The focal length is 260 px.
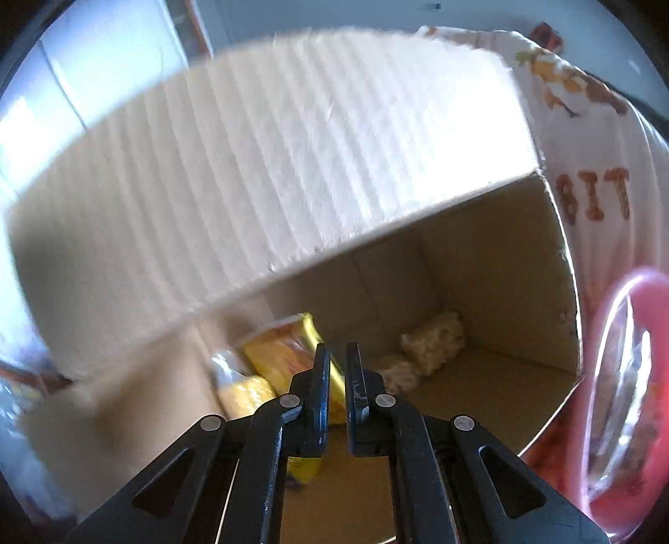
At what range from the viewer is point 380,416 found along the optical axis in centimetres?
6.6

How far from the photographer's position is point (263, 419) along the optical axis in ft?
0.198

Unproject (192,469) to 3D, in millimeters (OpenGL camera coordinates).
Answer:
(-34, -44, -41)

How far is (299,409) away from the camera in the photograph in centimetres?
6.7

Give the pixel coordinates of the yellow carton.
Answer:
(289, 347)

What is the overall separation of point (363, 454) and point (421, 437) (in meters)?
0.018

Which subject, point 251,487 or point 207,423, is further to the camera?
point 207,423

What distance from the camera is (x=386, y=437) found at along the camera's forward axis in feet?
0.198

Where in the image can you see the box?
(502, 272)

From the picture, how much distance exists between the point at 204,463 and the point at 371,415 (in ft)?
0.160

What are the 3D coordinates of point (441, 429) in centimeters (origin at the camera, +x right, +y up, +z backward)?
(3.0, -4.3, -6.1)

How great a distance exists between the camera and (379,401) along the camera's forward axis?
69 mm

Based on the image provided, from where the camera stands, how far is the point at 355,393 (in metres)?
0.074

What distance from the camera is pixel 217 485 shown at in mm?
43

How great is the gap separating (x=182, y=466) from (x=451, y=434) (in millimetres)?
71

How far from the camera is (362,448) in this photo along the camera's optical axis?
0.060 meters

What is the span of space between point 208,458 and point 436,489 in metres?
0.053
